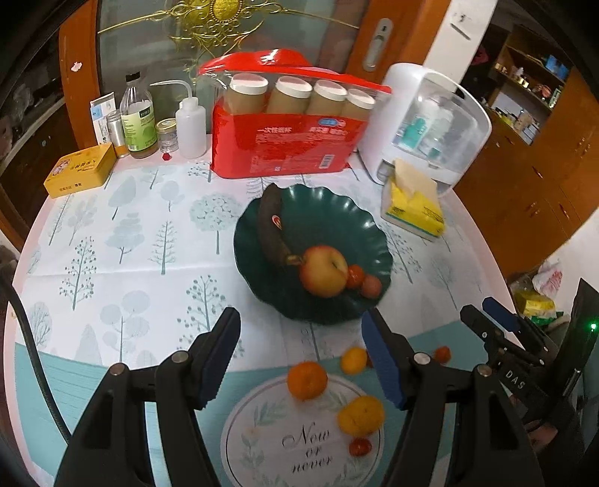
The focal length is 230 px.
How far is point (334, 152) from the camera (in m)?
0.414
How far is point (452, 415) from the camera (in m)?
0.240
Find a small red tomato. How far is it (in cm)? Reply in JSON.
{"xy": [354, 271], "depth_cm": 30.9}
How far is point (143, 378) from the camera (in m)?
0.063
